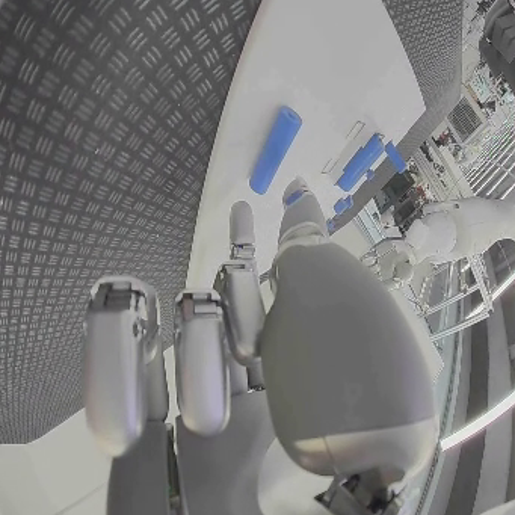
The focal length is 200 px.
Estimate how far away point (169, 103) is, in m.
0.07
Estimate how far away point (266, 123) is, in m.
0.11
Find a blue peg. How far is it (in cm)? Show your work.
Location: (275, 150)
Opposite edges: (253, 189), (292, 111)
Size in the image = sqrt((292 - 253)**2 + (189 - 111)**2) = 87 px
True size ~ 4.8 cm
Distance = focal length * true size / size in the image = 200 * 4.8 / 87 = 11.0 cm
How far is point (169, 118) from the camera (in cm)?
7.3
